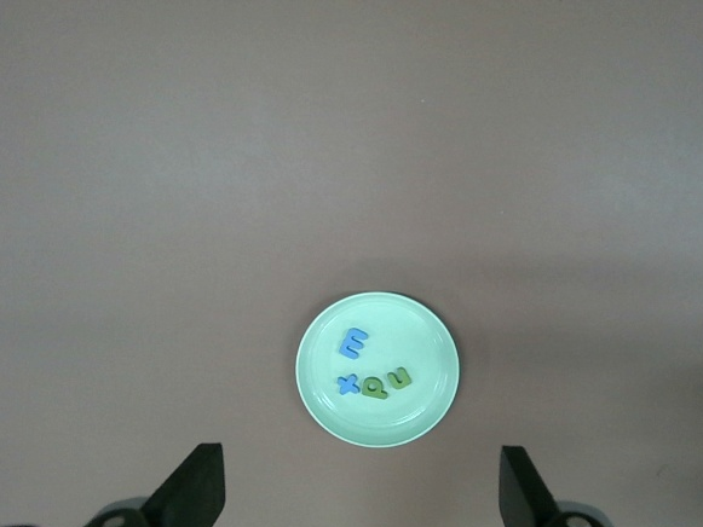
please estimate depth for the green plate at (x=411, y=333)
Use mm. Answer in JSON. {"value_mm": 586}
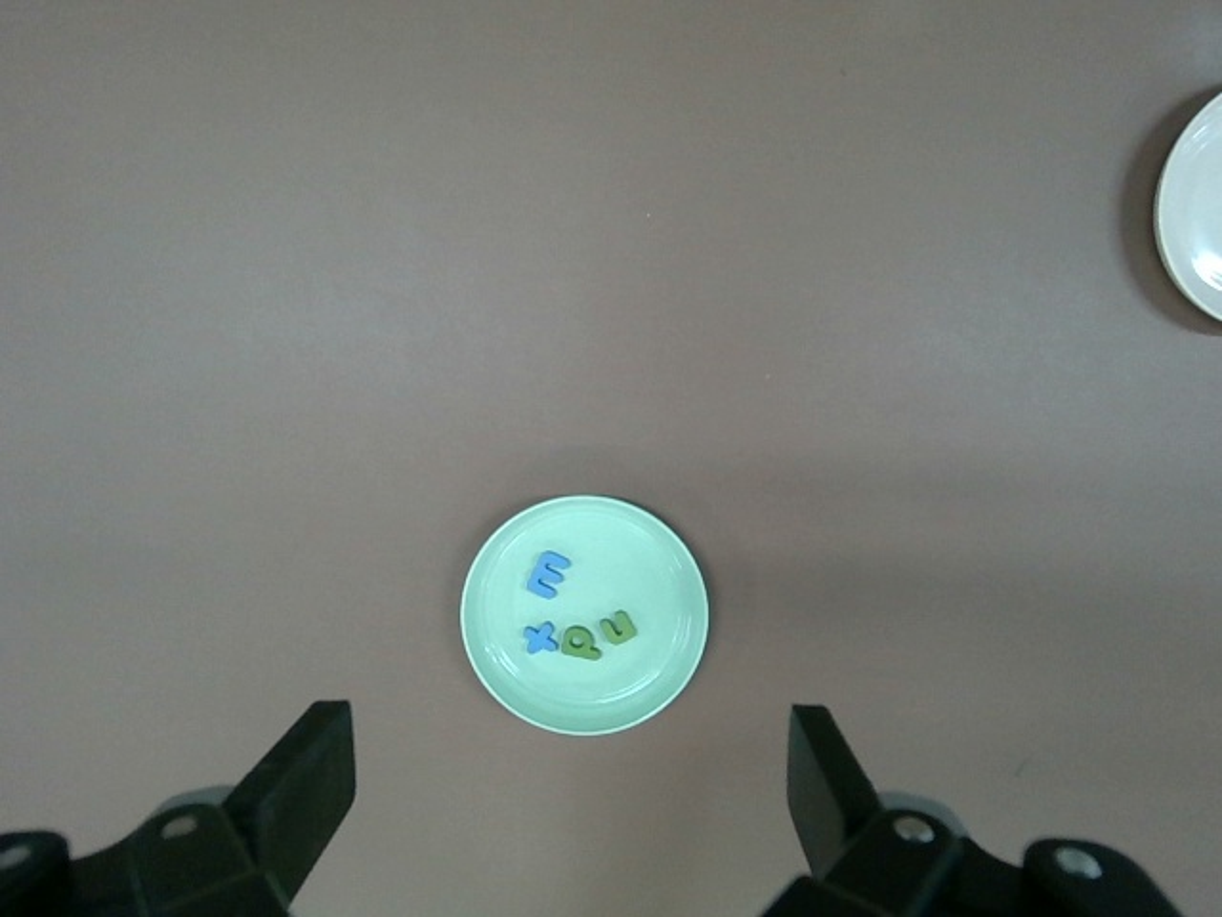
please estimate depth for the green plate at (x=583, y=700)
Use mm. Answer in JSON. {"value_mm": 622}
